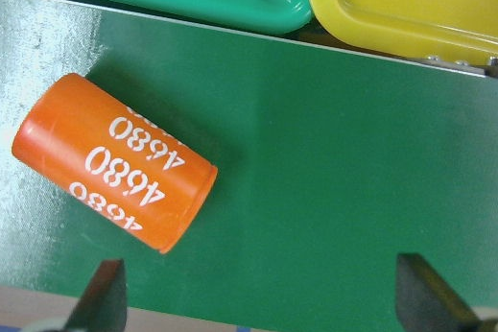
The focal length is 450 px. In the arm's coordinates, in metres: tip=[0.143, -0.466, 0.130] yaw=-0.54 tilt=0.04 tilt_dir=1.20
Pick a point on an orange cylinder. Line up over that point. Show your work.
Orange cylinder: at (81, 138)
Where the gripper would land: (249, 211)
Offset right in the picture ≈ -0.071 m
Offset up in the picture ≈ 0.044 m
Picture right, in the arm's axes = (cos(yaw), sin(yaw)) = (cos(-0.54), sin(-0.54)) = (0.858, -0.514)
Picture up, in the arm's axes = (-sin(yaw), cos(yaw)) = (0.514, 0.858)
Move = offset right × picture right + offset up × picture up = -0.071 × (0.858, -0.514) + 0.044 × (0.514, 0.858) = (-0.038, 0.074) m
Target = tip + move = (0.143, -0.466) + (-0.038, 0.074) = (0.105, -0.392) m
Distance to move = √((-0.038)² + 0.074²) = 0.083 m
Lined up before the move (within 0.02 m)? 0.083 ≥ 0.02, so no
